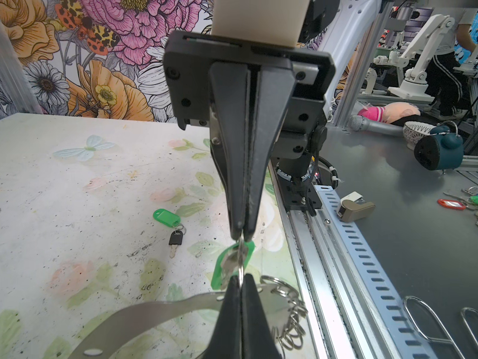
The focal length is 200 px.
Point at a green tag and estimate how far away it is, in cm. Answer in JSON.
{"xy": [164, 216], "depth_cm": 32.9}
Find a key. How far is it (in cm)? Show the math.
Pixel: (176, 237)
Edges: (172, 257), (177, 229)
Size in the image = √((177 − 172)² + (257 − 229)²) = 28 px
Real size ≈ 4.0 cm
Depth = focal length × real size ÷ size in the image = 200 × 4.0 ÷ 28 = 28.6 cm
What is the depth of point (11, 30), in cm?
55.2
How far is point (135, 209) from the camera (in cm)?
34.0
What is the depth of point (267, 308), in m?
0.23
